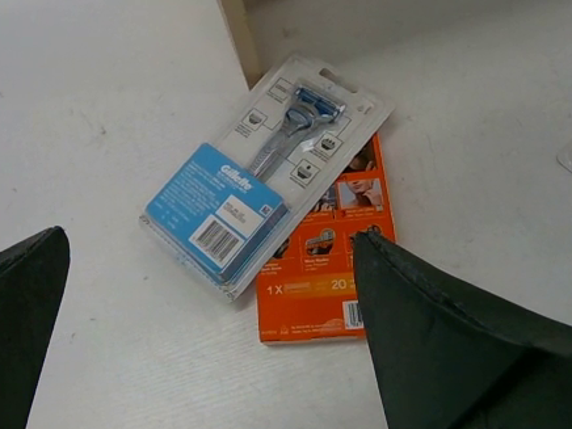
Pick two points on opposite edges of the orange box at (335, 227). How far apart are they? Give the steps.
Physical span ≈ 14.3 cm
Edges: (298, 341), (361, 151)
Span in the image = √((361 - 298)² + (341 - 151)²) = 200 px
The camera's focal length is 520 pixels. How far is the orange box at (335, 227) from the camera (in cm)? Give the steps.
Distance from the camera = focal length · physical span / span in the image = 520 · 14.3 / 200 = 37.2 cm
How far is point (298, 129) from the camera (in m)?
0.394
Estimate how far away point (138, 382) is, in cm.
37.4
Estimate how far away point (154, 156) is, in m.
0.448
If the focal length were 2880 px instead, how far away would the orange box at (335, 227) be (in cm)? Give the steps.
Distance from the camera = focal length · physical span / span in the image = 2880 · 14.3 / 200 = 205.9 cm
